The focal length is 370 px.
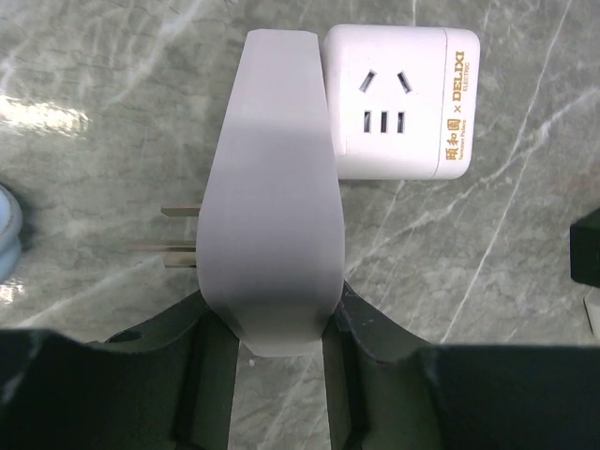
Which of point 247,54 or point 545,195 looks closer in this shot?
point 247,54

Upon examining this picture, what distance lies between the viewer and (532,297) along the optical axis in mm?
321

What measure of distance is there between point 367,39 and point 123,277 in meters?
0.141

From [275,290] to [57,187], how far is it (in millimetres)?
114

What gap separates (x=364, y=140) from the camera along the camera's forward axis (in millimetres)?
133

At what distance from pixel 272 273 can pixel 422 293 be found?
0.196 meters

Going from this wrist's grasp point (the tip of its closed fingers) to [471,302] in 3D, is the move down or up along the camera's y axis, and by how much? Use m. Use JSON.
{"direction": "down", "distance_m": 0.040}

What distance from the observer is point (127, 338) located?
0.242ft

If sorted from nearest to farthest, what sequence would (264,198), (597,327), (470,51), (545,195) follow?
1. (264,198)
2. (470,51)
3. (545,195)
4. (597,327)

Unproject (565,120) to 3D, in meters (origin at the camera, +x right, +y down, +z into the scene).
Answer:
(0.223, -0.089, 0.302)

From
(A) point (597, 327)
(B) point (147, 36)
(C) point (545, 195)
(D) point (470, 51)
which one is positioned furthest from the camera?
(A) point (597, 327)

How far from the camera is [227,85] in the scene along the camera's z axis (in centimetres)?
17.2

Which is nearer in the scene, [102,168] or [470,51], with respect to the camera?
[470,51]

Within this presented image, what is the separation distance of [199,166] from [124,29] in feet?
0.205

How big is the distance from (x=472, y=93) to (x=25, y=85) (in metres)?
0.168

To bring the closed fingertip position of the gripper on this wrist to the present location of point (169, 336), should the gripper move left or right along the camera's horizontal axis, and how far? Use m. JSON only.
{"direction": "left", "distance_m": 0.021}

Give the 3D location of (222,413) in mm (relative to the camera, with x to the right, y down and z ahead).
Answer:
(-22, 53, 104)

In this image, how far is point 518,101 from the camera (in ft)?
0.889

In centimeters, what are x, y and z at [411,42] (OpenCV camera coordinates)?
(4.0, -6.6, 13.0)

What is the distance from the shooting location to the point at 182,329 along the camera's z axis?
80mm

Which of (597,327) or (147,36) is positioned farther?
(597,327)

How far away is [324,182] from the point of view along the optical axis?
9.6 centimetres

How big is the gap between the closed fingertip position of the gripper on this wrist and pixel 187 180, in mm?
64

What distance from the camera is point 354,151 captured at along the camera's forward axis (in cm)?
13.4

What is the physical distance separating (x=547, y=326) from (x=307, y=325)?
13.42 inches

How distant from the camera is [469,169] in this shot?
10.12 inches

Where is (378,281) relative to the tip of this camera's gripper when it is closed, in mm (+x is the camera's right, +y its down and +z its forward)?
(57, 17, 85)
